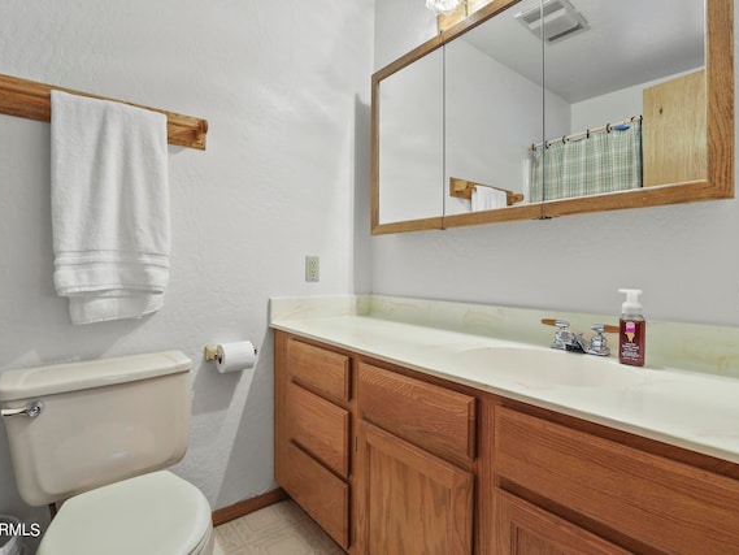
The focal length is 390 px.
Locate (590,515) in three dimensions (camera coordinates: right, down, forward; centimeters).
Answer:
(37, 39, 65)

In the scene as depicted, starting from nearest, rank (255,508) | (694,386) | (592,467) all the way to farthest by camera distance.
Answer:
1. (592,467)
2. (694,386)
3. (255,508)

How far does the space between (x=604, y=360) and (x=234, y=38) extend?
1.69 meters

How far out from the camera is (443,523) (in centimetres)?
90

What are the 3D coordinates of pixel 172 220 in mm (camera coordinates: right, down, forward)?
(-708, -205, 1371)

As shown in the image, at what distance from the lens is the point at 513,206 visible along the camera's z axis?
1265 mm

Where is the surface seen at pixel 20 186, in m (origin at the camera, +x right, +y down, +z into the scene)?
(-1.03, -0.27, 1.12)

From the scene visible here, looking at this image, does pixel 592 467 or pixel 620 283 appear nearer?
pixel 592 467

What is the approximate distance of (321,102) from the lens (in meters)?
1.73

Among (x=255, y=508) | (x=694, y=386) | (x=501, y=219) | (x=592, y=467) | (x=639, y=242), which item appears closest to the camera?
(x=592, y=467)

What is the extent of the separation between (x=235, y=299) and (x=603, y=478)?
1287 millimetres

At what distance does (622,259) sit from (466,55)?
915 millimetres

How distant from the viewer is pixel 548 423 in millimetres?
708

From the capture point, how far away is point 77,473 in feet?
3.45

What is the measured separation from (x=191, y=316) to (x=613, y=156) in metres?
1.44

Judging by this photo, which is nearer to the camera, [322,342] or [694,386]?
[694,386]

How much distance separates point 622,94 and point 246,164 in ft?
4.16

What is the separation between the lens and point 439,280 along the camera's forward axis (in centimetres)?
160

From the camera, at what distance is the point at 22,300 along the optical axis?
3.69 feet

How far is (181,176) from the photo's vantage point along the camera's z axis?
1385mm

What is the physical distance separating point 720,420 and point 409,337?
0.82 metres

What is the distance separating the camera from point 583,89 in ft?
3.70
